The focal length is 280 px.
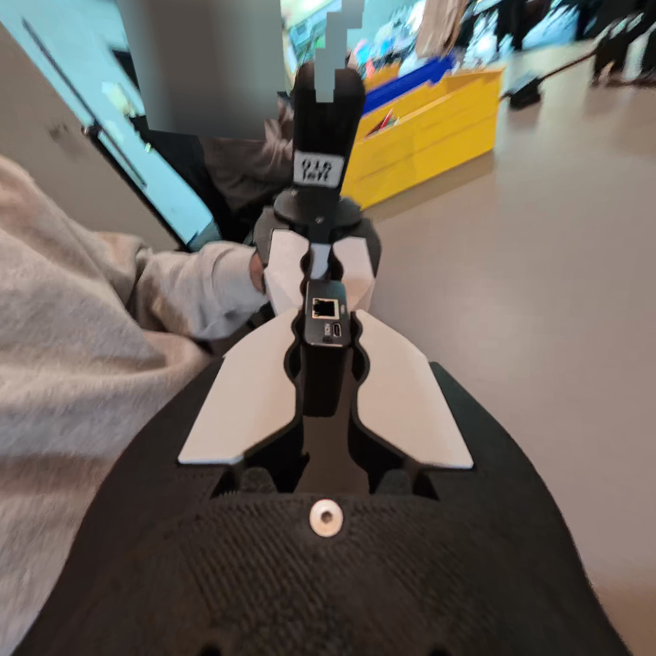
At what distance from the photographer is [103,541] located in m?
0.050

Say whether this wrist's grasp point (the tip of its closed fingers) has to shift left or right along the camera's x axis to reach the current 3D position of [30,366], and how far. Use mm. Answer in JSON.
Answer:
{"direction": "left", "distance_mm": 209}

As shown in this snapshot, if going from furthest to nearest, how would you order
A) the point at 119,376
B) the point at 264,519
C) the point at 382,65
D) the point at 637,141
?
1. the point at 382,65
2. the point at 637,141
3. the point at 119,376
4. the point at 264,519

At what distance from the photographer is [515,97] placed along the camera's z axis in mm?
528

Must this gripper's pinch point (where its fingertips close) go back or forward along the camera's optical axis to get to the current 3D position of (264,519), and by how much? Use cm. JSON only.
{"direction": "back", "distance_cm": 9.6}

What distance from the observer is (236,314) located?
0.330 meters

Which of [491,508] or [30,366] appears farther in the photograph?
[30,366]

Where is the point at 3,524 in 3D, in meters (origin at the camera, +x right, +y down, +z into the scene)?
(-0.177, 0.107, 0.150)

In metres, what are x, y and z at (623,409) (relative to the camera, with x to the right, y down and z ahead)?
(0.166, 0.046, 0.154)

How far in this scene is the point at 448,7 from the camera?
33.14 inches

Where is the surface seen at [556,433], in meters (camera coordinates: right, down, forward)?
(0.132, 0.061, 0.160)

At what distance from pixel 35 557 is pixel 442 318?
0.318 m

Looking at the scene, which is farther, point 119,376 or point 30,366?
point 119,376

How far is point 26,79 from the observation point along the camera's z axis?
272.2 cm

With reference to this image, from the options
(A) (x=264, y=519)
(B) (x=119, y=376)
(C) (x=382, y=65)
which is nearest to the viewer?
(A) (x=264, y=519)

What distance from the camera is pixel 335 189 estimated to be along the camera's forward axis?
239 mm

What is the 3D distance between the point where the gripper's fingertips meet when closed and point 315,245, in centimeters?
10.6

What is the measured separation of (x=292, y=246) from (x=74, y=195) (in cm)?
438.2

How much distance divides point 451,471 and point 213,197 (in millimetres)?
1271

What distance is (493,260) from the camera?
278 millimetres

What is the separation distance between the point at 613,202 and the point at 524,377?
0.226 meters

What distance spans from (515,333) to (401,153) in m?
0.363

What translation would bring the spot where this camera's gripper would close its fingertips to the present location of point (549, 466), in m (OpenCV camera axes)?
(0.121, 0.083, 0.005)

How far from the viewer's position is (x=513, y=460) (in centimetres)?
6.5

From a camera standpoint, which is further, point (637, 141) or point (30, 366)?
point (637, 141)

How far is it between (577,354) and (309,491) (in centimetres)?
20.5

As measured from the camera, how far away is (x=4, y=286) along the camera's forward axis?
0.635ft
